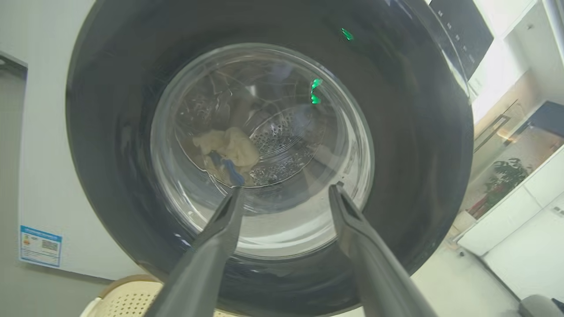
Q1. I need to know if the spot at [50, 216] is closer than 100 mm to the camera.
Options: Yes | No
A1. No

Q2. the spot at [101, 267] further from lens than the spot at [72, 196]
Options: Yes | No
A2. Yes

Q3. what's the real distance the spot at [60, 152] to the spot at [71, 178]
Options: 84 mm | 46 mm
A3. 46 mm

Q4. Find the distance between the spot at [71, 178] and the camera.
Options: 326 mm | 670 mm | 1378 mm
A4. 326 mm

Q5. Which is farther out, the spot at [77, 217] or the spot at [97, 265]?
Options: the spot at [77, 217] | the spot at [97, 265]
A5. the spot at [97, 265]

